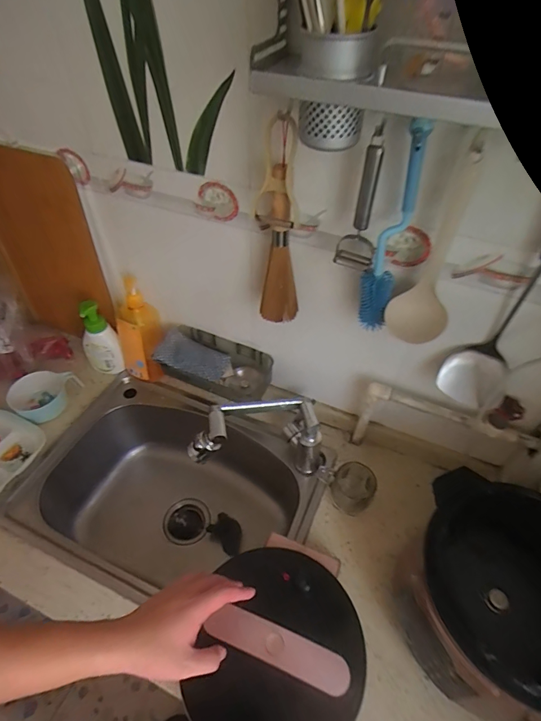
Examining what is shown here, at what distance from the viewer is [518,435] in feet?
2.148

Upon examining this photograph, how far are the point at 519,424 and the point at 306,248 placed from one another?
1.520ft

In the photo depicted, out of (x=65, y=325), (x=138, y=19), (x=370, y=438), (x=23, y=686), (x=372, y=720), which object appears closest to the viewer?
(x=23, y=686)

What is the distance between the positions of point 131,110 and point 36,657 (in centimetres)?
71.2

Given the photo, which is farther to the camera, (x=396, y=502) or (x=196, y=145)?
(x=396, y=502)

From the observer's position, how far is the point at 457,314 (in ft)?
1.932

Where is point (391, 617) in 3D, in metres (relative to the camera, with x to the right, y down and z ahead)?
(0.197, 0.418, 0.640)

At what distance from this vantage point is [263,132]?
0.493 metres

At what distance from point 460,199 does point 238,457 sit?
88.9cm

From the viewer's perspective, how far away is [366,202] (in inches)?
19.48

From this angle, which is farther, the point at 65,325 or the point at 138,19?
the point at 65,325

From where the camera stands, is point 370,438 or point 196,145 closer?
point 196,145

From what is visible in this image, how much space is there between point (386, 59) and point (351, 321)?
427 mm

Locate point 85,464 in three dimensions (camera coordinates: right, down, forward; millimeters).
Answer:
(-424, 240, 903)

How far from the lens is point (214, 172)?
0.593m

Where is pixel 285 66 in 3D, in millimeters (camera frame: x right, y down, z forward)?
(17, -329, 440)

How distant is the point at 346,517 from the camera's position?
0.750 metres

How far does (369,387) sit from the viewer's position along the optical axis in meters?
0.717

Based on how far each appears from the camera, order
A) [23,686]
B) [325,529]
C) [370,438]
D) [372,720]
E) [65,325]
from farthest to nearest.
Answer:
[65,325], [370,438], [325,529], [372,720], [23,686]

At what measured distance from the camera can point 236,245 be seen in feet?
2.214

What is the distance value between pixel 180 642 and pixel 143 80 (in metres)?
0.694

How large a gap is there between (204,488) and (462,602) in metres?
0.601

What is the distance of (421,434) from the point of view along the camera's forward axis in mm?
811
